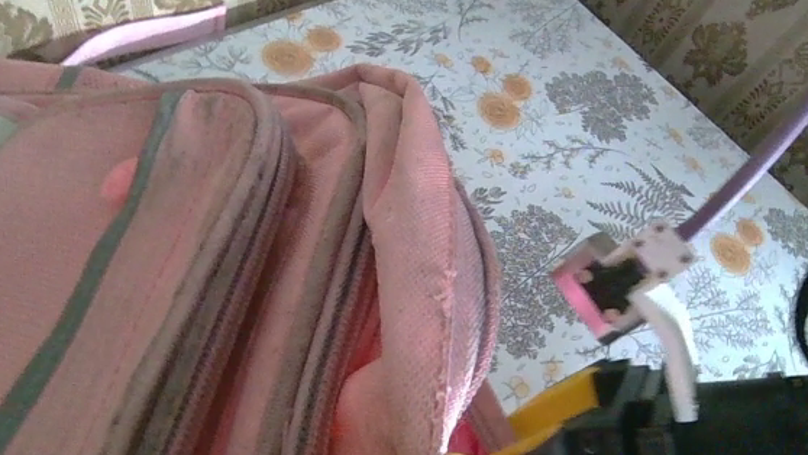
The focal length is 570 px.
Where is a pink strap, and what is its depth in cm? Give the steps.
Location: (158, 32)
Endpoints: (76, 50), (224, 18)
Size in the image = sqrt((224 - 76)**2 + (50 - 18)**2) = 151 px
True size ~ 11.5 cm
Depth = focal length * true size / size in the image = 570 * 11.5 / 151 = 43.4 cm
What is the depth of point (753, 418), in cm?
19.9
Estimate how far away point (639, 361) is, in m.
0.409
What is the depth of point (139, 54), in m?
0.417
